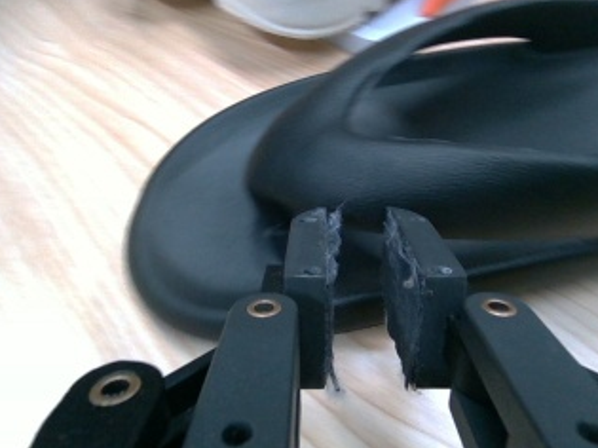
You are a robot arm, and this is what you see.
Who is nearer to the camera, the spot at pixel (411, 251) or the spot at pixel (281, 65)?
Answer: spot at pixel (411, 251)
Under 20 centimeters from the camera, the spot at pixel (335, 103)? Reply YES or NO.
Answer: YES
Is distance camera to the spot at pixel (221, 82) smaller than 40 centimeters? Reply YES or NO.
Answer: YES
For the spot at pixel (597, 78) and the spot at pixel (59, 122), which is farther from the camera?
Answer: spot at pixel (59, 122)
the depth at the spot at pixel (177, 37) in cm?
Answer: 25.6
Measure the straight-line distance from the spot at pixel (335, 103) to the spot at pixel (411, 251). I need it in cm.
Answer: 4.9
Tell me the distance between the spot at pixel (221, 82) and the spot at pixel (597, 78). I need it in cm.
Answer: 17.3
